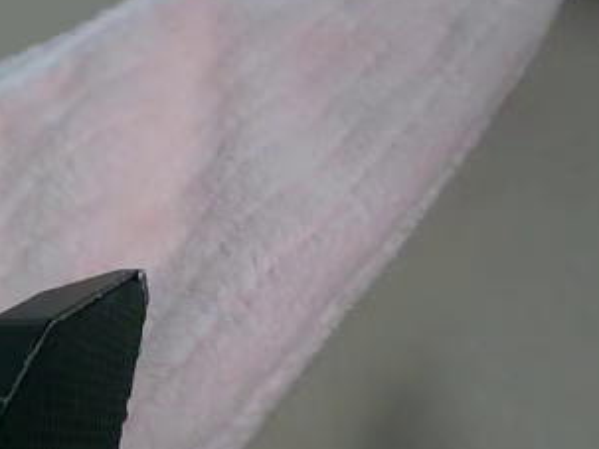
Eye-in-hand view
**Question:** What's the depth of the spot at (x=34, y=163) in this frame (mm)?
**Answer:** 192 mm from the camera.

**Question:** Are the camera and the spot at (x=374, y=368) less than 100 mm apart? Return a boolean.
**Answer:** False

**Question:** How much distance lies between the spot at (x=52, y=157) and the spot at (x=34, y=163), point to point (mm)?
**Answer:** Roughly 5 mm.

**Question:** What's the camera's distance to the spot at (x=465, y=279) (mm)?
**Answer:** Around 180 mm.

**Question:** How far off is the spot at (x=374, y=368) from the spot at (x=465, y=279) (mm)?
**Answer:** My estimate is 34 mm.

